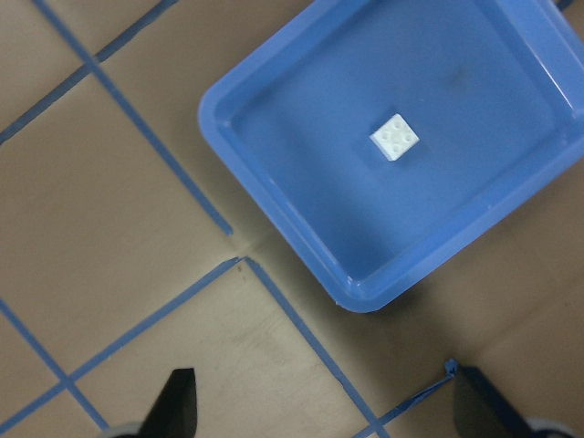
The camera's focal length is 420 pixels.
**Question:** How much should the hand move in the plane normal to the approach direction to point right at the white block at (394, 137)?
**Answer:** Right: 0.08 m / up: 0.11 m.

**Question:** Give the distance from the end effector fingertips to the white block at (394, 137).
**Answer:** ~0.30 m.

